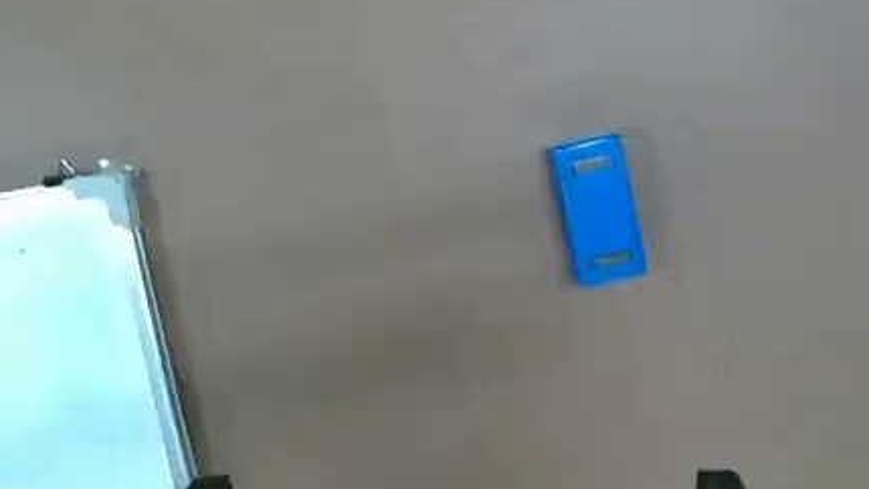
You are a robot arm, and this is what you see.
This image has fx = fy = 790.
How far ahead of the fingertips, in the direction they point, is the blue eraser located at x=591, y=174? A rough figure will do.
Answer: 43 centimeters.
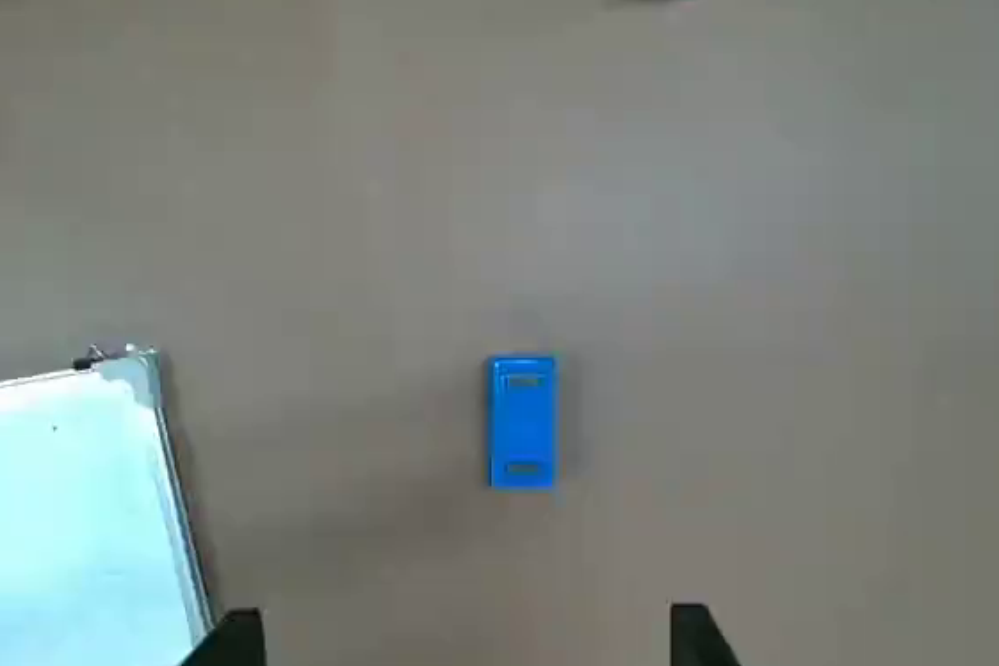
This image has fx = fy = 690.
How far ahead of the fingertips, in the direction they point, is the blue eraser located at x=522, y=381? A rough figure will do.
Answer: 40 centimeters.
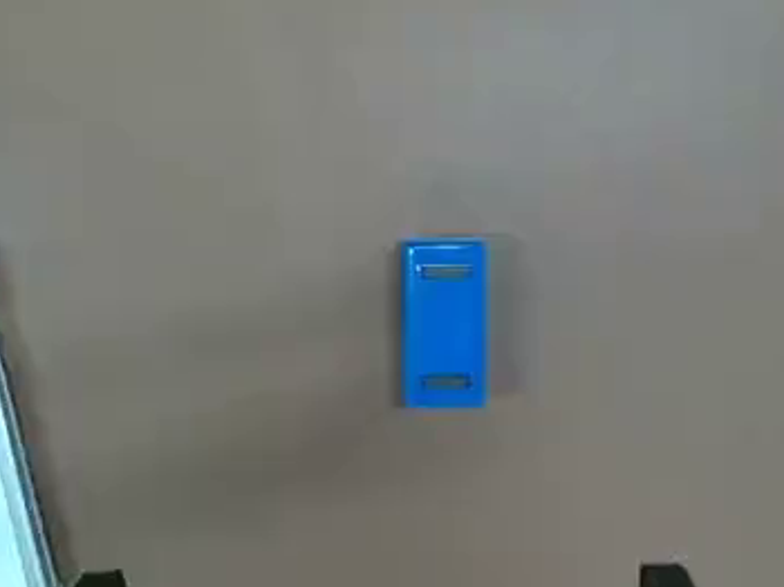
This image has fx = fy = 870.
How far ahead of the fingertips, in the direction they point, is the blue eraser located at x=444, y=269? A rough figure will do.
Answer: 40 centimeters.
